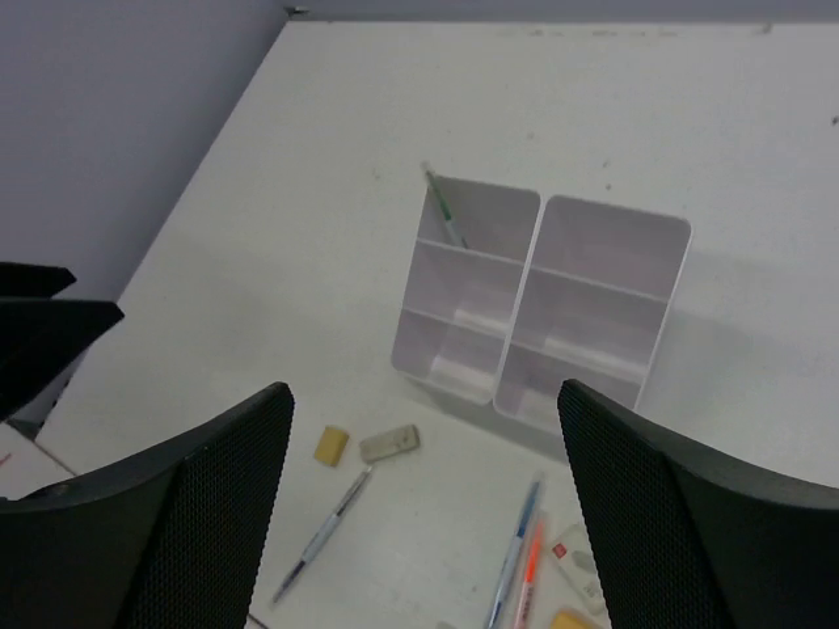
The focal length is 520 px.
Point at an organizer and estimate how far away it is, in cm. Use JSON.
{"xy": [557, 294], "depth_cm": 37.5}
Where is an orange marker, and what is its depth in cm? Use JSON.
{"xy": [522, 599], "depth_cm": 37.9}
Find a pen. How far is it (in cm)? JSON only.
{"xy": [333, 520], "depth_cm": 45.6}
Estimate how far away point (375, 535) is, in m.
0.443
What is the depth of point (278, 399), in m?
0.138
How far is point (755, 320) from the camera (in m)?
0.401
